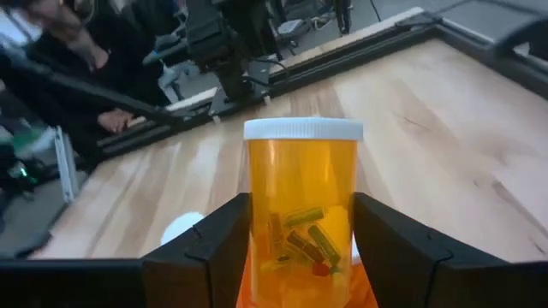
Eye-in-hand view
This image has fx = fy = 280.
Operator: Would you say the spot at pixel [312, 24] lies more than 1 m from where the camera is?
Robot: yes
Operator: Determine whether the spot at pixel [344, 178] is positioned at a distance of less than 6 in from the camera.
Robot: yes
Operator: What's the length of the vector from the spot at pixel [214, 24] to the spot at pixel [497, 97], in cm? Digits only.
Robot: 40.8
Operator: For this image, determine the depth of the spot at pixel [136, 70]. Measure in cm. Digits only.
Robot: 112.3
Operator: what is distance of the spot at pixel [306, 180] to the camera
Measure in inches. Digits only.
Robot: 3.5
